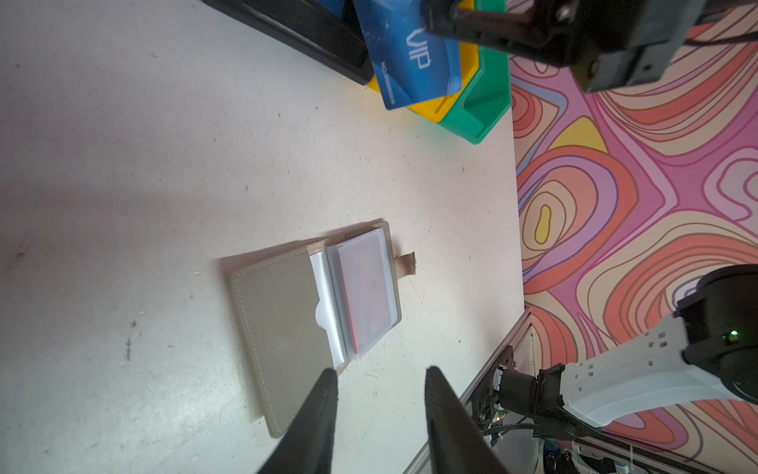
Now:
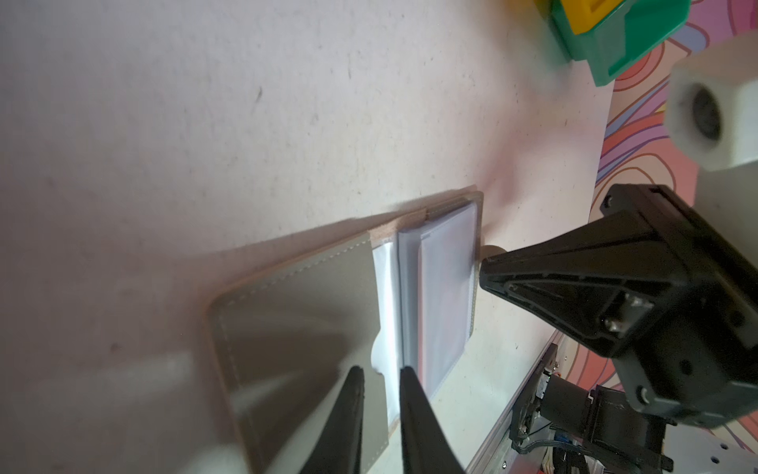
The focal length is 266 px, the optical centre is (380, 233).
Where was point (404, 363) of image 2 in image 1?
[341, 326]
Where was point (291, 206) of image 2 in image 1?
[264, 235]
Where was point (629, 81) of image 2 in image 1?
[526, 129]
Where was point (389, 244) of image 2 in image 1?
[320, 253]
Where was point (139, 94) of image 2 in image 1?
[204, 196]
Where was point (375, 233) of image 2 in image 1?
[310, 247]
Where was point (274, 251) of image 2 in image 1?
[257, 256]
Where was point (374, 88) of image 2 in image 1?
[303, 176]
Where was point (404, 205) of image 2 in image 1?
[330, 232]
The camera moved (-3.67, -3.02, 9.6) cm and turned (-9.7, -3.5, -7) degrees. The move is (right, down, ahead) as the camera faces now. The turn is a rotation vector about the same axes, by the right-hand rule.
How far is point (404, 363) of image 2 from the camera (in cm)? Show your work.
Match in image 1: (341, 326)
Lens distortion: small, but non-square pixels can throw off triangulation
Depth by eye ≈ 13.4 cm
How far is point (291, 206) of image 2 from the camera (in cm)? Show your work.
Match in image 1: (264, 235)
Lens distortion: small
Corrected for the turn = (264, 235) rotated by (9.7, 3.5, 7) degrees = (284, 177)
Disparity in y = 177 − 206 = -29 px
Pixels from centre = 177 − 233 = -56 px
Depth = (focal length × move down − pixels from centre × move ahead) / disparity = (266 × (-3.02) − (-56) × 9.6) / (-29) = (-803.32 − (-537.6)) / (-29) = -265.72 / (-29) = 9.2 cm
